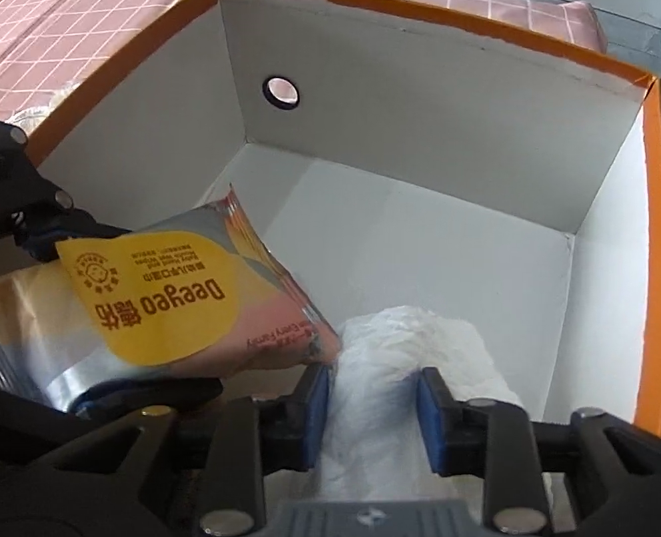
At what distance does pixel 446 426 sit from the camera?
9.9cm

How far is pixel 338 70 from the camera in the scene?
233 millimetres

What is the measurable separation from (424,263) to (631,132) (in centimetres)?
12.0

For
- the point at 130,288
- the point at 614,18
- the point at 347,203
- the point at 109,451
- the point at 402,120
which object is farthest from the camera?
the point at 614,18

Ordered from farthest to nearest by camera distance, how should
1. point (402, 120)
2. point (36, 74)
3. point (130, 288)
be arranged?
point (36, 74) > point (402, 120) > point (130, 288)

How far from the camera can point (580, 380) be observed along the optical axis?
16.9cm

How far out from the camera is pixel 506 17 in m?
0.39

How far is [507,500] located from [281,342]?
0.11 meters

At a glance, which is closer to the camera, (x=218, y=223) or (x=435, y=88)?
(x=218, y=223)

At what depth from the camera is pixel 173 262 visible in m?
0.15

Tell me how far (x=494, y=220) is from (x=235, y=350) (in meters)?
0.17

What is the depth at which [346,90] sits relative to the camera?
0.24 metres

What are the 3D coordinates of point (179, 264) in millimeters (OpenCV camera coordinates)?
(-48, -1, 154)

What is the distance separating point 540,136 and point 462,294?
8.6cm

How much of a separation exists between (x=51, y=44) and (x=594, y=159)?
49.5 centimetres

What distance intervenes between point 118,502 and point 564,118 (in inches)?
8.48

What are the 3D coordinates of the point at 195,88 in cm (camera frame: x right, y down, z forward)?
(-6.9, -9.0, 23.4)

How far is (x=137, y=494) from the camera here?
0.204 feet

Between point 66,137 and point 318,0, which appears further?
point 318,0

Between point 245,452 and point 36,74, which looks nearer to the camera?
point 245,452

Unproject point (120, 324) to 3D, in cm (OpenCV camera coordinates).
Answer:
(-5.8, 1.5, 12.8)

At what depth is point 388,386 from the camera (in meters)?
0.14

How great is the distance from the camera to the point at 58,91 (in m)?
0.36
